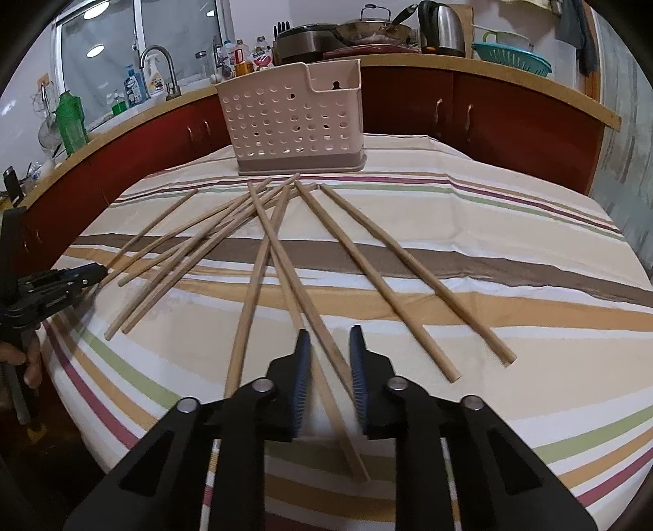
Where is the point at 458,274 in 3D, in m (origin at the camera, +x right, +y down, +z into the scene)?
(0.089, -0.001, 0.155)

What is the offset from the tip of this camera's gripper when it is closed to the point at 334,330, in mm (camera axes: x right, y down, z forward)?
(2, -6, 11)

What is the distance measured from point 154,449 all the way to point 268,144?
326 mm

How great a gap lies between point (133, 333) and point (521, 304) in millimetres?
285

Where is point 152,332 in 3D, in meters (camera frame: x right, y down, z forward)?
(-0.131, 0.042, 0.151)

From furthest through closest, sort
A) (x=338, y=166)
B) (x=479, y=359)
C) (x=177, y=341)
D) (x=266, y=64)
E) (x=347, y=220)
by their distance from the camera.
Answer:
1. (x=266, y=64)
2. (x=338, y=166)
3. (x=347, y=220)
4. (x=177, y=341)
5. (x=479, y=359)

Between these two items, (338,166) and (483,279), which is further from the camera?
(338,166)

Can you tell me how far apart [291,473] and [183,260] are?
19.9cm

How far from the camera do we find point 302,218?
0.735ft

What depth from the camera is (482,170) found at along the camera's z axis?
10.81 inches

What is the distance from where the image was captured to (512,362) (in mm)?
107

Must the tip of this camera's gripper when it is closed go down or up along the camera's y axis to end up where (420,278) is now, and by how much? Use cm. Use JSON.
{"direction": "up", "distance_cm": 3.5}

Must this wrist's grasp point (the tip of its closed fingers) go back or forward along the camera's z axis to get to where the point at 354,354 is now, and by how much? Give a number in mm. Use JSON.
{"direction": "back", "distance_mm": 27}

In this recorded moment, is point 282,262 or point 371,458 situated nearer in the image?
point 371,458

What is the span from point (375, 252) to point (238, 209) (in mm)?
161

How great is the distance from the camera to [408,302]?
0.482 feet

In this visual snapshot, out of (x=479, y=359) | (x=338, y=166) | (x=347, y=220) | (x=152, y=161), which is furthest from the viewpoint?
(x=152, y=161)

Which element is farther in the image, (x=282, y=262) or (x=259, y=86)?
(x=259, y=86)

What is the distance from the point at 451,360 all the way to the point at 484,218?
151 mm

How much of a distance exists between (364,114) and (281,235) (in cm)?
64.5

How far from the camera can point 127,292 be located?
18.6 centimetres

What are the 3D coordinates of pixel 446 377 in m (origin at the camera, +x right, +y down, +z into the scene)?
(0.061, 0.052, 0.111)

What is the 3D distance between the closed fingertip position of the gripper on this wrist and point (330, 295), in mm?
38

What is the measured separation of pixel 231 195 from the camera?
28.6 centimetres

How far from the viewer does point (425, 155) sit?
303mm

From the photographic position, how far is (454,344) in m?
0.122

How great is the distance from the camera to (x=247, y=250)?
0.201m
